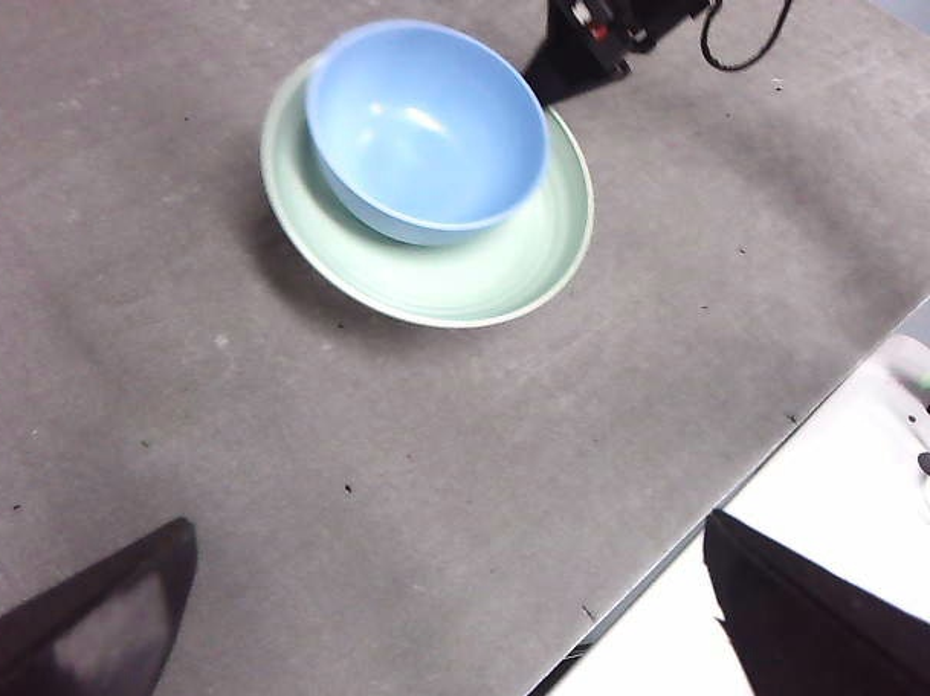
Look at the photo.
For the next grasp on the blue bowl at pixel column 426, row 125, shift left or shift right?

Left.

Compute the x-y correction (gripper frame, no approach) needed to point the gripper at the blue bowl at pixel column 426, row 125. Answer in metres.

0.019m to the left / 0.059m up.

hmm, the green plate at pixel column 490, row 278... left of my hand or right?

Right.

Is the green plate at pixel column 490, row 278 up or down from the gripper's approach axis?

Down.

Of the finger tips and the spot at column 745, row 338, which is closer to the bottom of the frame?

The finger tips.

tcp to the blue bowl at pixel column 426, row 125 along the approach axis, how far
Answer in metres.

0.405m.

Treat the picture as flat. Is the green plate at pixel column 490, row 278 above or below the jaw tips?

Above.

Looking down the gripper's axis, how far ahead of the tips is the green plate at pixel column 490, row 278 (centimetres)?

35.7cm.

